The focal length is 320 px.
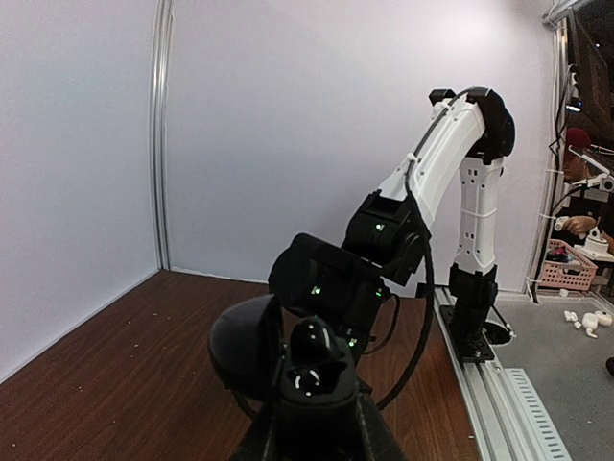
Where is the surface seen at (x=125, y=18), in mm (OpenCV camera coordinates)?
(-452, -527, 552)

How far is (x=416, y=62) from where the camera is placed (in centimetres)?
63.7

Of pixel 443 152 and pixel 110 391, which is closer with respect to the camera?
pixel 443 152

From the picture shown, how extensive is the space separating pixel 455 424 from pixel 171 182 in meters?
0.840

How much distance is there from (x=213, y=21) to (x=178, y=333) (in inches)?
29.57

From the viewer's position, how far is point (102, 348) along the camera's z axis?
462 millimetres

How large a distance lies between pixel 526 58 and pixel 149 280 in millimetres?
1090

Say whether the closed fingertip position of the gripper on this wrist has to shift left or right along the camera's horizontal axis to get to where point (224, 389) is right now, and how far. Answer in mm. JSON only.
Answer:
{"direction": "left", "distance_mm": 132}

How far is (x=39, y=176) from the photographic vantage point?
1.422 feet

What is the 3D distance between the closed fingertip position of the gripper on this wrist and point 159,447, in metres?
0.338

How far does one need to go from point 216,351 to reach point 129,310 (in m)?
0.657

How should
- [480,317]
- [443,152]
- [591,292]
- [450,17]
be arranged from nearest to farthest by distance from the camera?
[443,152], [480,317], [450,17], [591,292]

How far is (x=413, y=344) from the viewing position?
0.544 meters

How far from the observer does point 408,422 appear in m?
0.366

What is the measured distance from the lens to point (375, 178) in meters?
0.725

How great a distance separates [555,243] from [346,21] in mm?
991

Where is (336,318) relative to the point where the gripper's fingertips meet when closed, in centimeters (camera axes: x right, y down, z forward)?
(1.9, 2.2, 21.3)

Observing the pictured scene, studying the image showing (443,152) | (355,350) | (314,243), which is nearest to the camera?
(314,243)

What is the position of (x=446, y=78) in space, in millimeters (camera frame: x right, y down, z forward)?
(301, -371, 634)

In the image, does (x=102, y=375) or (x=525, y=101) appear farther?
(x=525, y=101)

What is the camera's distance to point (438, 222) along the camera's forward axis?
74.3 cm

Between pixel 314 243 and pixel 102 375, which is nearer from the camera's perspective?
pixel 314 243

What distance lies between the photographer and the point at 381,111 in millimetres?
683

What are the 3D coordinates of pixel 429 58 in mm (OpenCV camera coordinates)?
(262, -417, 629)

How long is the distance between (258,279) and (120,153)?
0.478 meters

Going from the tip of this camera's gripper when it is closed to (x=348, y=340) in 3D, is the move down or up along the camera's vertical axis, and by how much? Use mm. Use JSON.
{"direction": "down", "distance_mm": 48}

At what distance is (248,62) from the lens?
69.8 cm
